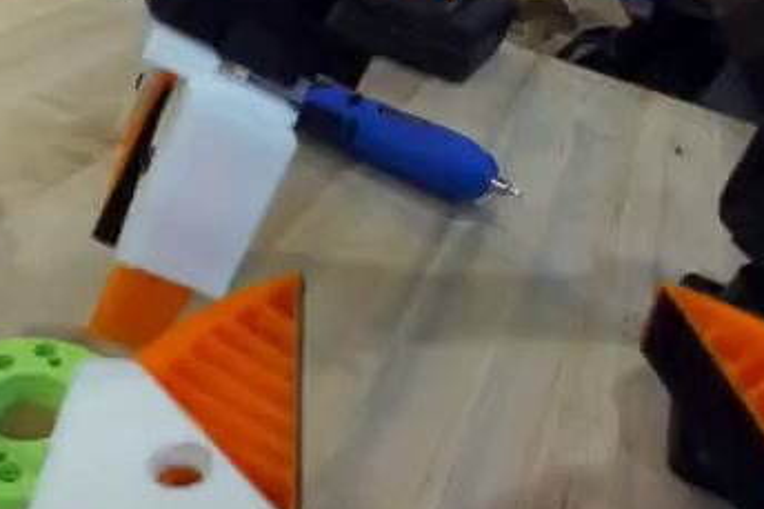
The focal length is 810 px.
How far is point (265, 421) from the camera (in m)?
0.131
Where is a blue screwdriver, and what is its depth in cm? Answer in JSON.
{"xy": [429, 156], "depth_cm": 56.8}
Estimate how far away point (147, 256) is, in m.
0.257
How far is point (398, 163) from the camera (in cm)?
58.2
